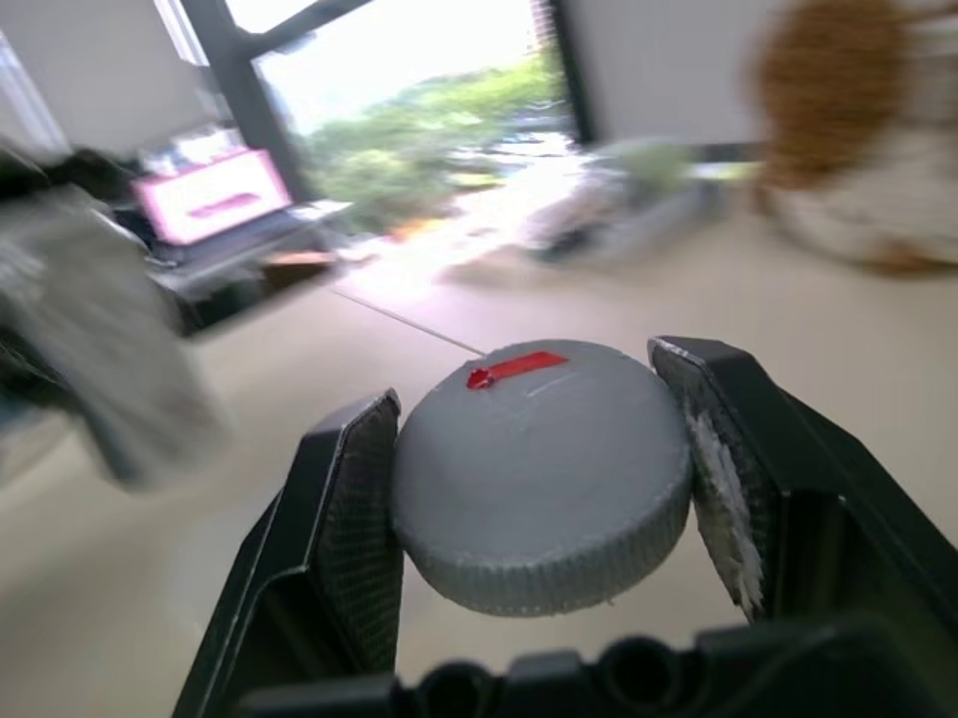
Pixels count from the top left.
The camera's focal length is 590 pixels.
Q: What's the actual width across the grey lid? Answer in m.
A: About 0.041 m.
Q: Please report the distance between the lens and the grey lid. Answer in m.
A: About 0.081 m.
